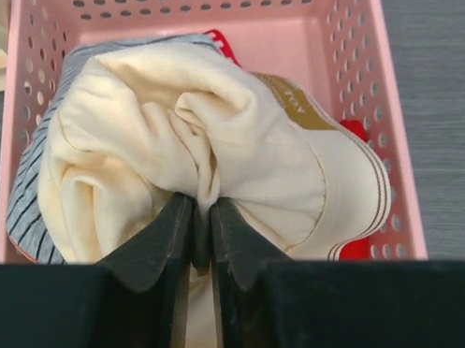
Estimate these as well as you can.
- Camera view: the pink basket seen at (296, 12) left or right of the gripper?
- Right.
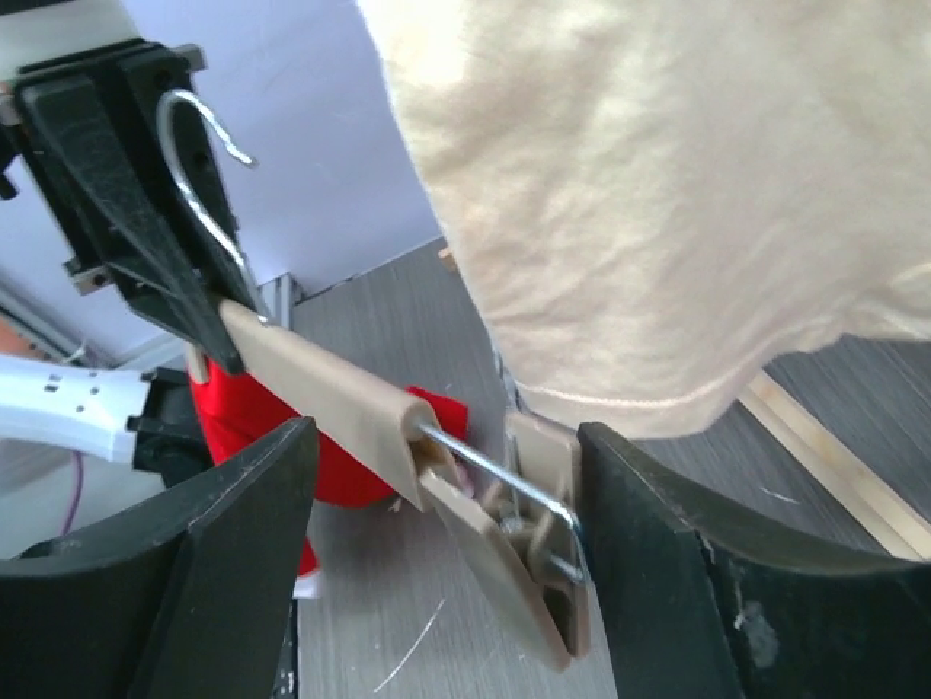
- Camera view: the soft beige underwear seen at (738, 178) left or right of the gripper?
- Right.
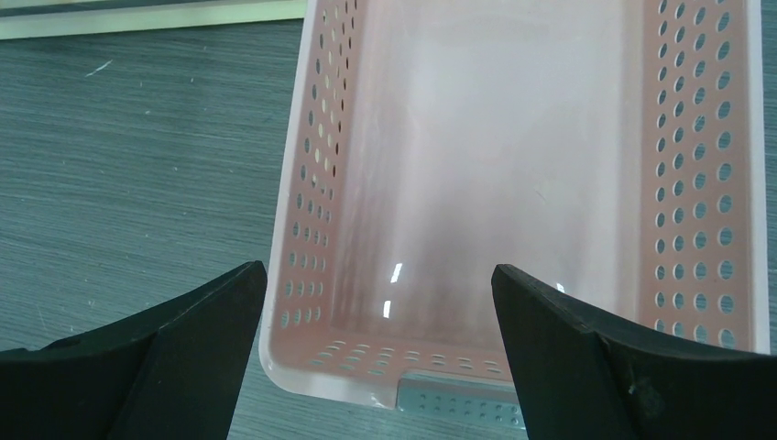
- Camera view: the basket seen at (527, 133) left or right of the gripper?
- Right.
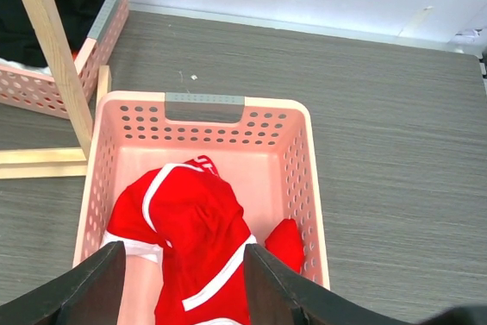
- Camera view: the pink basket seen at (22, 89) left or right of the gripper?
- Left.
